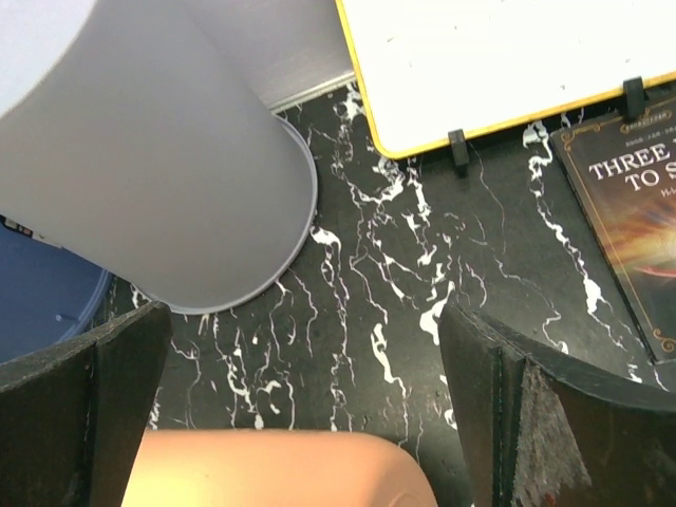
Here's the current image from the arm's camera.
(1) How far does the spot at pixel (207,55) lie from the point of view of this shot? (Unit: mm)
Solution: Around 329 mm.
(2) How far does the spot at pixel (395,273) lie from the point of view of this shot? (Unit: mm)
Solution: Around 425 mm.
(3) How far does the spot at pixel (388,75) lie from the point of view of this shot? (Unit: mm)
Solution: Around 419 mm.
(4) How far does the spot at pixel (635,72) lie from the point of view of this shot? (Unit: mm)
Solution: Around 386 mm.
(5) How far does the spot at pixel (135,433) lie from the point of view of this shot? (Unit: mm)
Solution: Around 119 mm.
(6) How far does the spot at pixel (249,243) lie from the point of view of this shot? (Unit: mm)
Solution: Around 409 mm.
